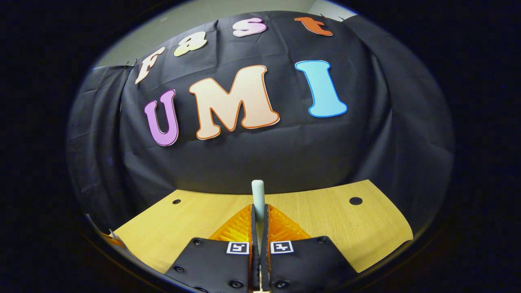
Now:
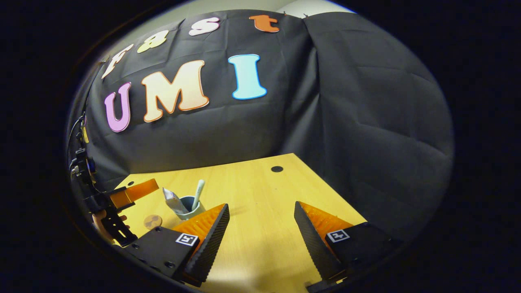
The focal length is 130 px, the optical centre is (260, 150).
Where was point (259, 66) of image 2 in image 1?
[332, 75]
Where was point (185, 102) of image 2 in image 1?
[249, 118]
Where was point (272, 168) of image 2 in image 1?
[350, 200]
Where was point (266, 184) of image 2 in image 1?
[346, 219]
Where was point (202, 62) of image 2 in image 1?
[263, 67]
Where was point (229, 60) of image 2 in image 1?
[297, 66]
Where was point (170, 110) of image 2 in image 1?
[230, 127]
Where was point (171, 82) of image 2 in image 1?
[228, 91]
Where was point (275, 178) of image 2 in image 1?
[355, 213]
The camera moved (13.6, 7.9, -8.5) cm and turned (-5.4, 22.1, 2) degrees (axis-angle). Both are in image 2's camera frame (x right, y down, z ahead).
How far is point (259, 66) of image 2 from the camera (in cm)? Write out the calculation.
In image 1: (332, 75)
Lens distortion: too large to triangulate
Estimated depth ≈ 56.3 cm
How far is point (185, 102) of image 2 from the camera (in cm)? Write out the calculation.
In image 1: (249, 118)
Lens distortion: too large to triangulate
Estimated depth ≈ 54.3 cm
